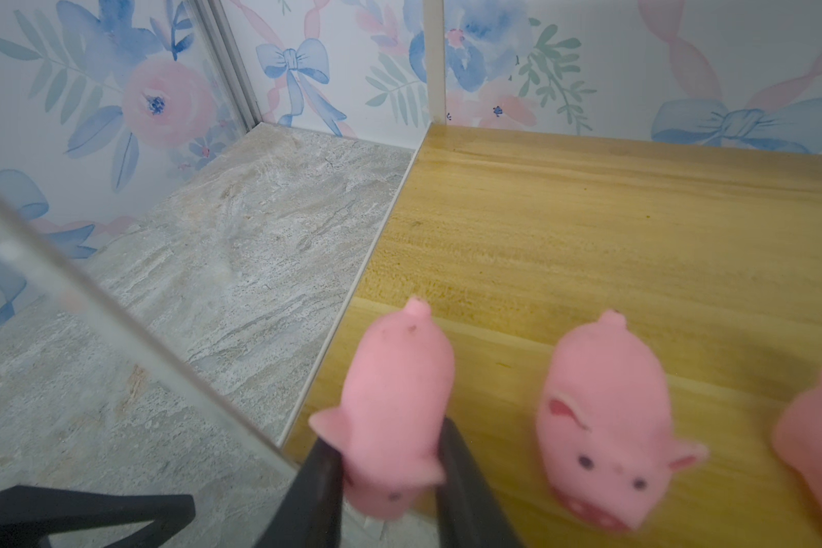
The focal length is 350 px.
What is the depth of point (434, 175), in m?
0.197
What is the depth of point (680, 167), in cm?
17.9
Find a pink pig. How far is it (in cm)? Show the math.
Pixel: (395, 395)
Endpoints: (333, 447), (453, 380)
Span in the image = √((453 − 333)² + (447 − 380)²) = 137 px
Real span ≈ 3.3 cm
Depth = focal length × real span / span in the image = 350 × 3.3 / 137 = 8.4 cm
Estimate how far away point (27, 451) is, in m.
0.281
